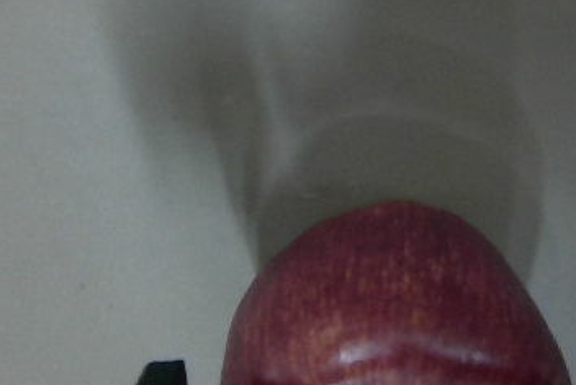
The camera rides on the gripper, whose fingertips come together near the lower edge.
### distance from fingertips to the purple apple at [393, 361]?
about 18 millimetres

